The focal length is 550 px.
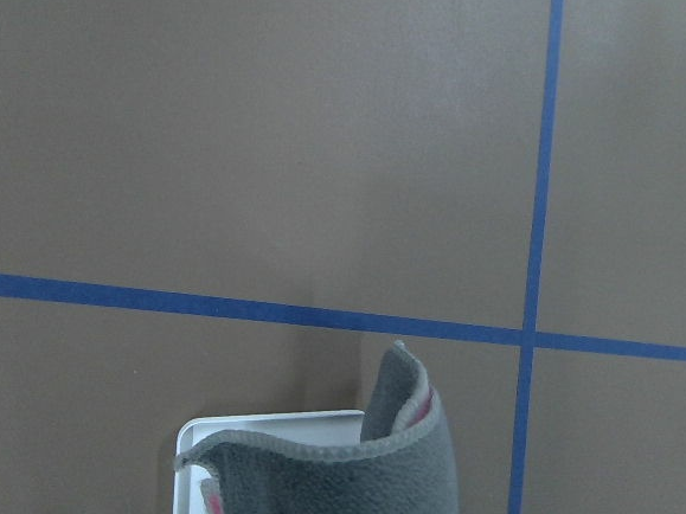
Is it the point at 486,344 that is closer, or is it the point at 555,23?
the point at 486,344

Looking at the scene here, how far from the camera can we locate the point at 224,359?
0.279 meters

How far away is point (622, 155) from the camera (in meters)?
0.390

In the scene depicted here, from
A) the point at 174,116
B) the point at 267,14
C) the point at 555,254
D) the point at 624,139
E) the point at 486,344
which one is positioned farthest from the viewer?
the point at 624,139

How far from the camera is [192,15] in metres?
0.279

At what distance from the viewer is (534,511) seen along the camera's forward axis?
35.1 centimetres

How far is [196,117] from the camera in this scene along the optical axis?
0.278 m

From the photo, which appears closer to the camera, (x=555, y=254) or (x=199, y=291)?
(x=199, y=291)

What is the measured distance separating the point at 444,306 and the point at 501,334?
0.148 feet

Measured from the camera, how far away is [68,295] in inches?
9.96

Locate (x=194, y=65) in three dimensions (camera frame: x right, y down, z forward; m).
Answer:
(-0.075, -0.097, 0.279)

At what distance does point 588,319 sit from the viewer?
14.69 inches

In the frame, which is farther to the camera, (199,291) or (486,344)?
(486,344)

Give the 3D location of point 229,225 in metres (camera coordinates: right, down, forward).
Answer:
(-0.059, -0.016, 0.283)

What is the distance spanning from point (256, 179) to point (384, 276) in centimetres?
9.0

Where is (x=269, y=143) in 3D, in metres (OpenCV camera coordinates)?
(-0.039, -0.060, 0.292)

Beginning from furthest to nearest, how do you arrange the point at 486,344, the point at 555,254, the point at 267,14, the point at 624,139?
the point at 624,139 → the point at 555,254 → the point at 486,344 → the point at 267,14

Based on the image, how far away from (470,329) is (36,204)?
24.5 cm

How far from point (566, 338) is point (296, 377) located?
0.187 m

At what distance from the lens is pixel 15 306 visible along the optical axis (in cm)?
24.5

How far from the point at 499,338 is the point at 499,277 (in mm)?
38

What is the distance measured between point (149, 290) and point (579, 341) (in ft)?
0.902

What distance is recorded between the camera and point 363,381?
0.308 meters
